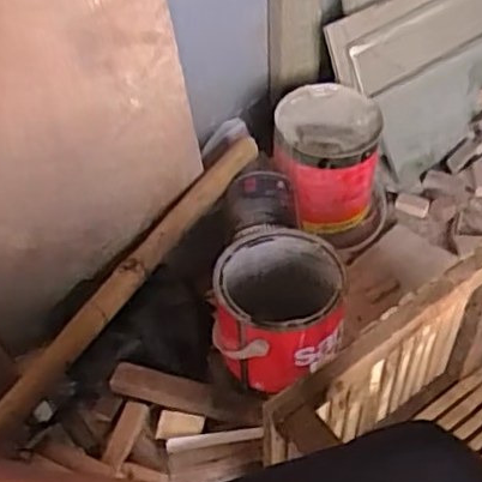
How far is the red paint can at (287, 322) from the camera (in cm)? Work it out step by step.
Edges: (276, 227), (276, 395)
Real span ≈ 20.0 cm
Span in the image = 395 - 227 = 168 px
Focal length ≈ 730 px
Distance = focal length · real span / span in the image = 730 · 20.0 / 168 = 86.9 cm
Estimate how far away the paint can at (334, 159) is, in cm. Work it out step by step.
Edges: (327, 83), (327, 236)
Real span ≈ 22.9 cm
Span in the image = 236 - 83 = 153 px
Distance = focal length · real span / span in the image = 730 · 22.9 / 153 = 109.3 cm
